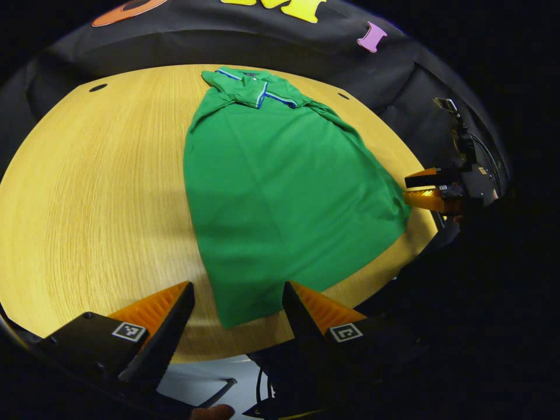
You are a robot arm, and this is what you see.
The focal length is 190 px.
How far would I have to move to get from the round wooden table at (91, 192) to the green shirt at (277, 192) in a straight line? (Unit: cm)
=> Roughly 19.7 centimetres
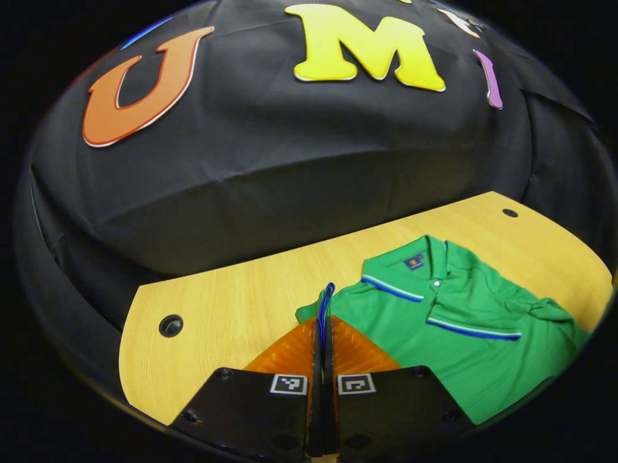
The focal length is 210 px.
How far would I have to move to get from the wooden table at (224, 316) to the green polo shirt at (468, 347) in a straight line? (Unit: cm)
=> Roughly 33.9 centimetres
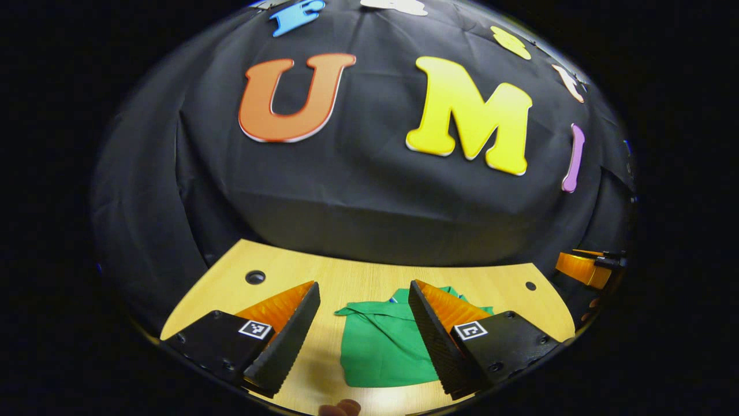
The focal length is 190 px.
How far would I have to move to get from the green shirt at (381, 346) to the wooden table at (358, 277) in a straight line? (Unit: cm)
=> Roughly 21.2 centimetres
